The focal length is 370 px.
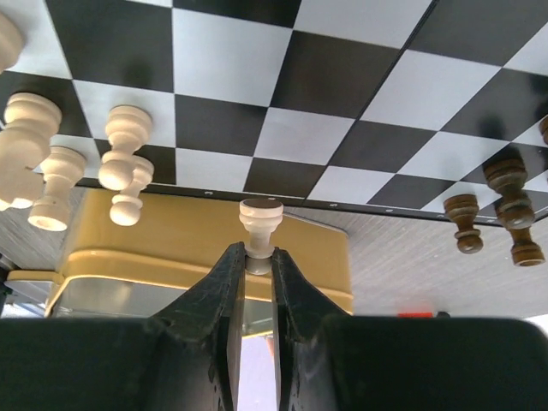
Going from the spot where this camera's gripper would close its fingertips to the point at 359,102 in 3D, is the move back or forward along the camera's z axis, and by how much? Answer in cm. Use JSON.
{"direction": "back", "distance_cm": 2.4}

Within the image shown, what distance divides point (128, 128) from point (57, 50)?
1.20 inches

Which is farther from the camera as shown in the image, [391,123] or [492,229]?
[492,229]

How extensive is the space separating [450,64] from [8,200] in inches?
5.44

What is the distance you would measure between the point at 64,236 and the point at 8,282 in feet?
0.56

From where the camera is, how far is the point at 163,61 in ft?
0.35

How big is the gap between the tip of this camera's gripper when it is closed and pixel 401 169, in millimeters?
72

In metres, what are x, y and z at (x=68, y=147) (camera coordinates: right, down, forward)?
(-0.084, -0.023, 0.147)

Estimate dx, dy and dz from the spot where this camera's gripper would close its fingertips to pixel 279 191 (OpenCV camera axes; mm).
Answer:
(9, -24, 33)

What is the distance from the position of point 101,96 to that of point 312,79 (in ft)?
0.23

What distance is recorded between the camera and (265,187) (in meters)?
0.18

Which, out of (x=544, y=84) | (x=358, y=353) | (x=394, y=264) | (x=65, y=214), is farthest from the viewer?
(x=394, y=264)

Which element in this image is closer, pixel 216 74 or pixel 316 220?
pixel 216 74

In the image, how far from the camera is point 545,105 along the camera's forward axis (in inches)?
5.00

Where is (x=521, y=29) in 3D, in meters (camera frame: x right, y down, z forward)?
(0.066, -0.047, 0.099)

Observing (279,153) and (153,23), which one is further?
(279,153)

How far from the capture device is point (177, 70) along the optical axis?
0.366 feet

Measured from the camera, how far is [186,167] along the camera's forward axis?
0.16 meters

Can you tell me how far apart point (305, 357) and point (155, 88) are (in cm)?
9.9

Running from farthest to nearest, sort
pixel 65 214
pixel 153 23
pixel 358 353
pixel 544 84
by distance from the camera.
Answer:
pixel 65 214
pixel 544 84
pixel 153 23
pixel 358 353

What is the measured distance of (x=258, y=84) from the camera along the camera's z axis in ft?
0.38

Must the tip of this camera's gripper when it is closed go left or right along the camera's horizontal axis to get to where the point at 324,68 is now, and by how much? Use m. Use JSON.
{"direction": "right", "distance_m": 0.022}

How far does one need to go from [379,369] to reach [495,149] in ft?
0.48

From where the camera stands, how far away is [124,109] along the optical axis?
125 millimetres

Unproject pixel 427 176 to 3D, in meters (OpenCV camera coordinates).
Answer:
(0.070, -0.013, 0.170)

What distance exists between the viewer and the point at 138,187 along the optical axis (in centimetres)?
15.3

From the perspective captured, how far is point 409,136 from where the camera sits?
5.60 inches
